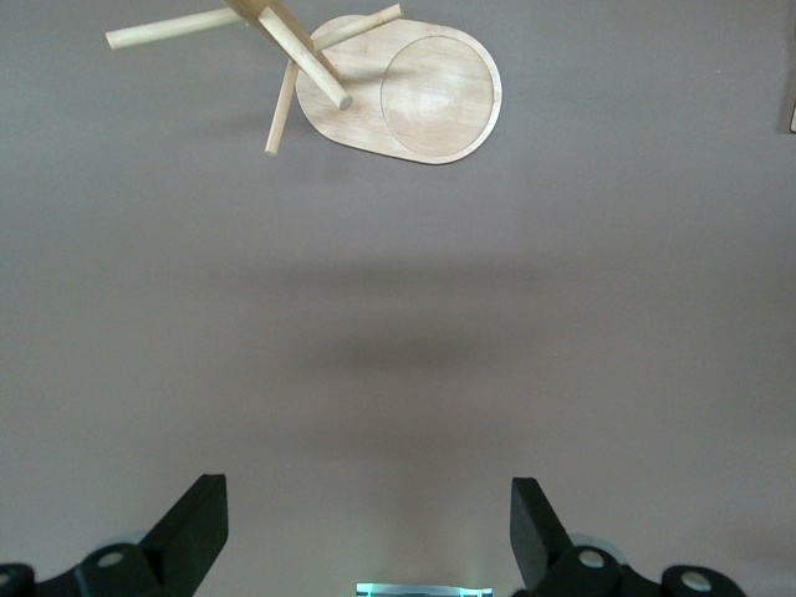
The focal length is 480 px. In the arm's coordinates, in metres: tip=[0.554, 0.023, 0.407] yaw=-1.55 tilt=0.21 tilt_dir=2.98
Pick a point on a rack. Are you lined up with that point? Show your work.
Rack: pixel (418, 92)
Where the gripper would land: (406, 253)
Error right in the image ~ 0.015 m
Error up in the image ~ 0.173 m
Image right, in the arm's axes = (cos(yaw), sin(yaw)) = (cos(-1.55), sin(-1.55)) = (0.021, -1.000)
Image up, in the arm's axes = (-sin(yaw), cos(yaw)) = (1.000, 0.021)
Move = error right * image right + error up * image up = 0.015 * (0.021, -1.000) + 0.173 * (1.000, 0.021) = (0.173, -0.011) m
Goal = tip + move = (0.554, 0.023) + (0.173, -0.011) = (0.727, 0.012) m
Length of the move = sqrt(0.173**2 + (-0.011)**2) = 0.173 m
Lined up (within 0.02 m)? 0.173 >= 0.02, so no
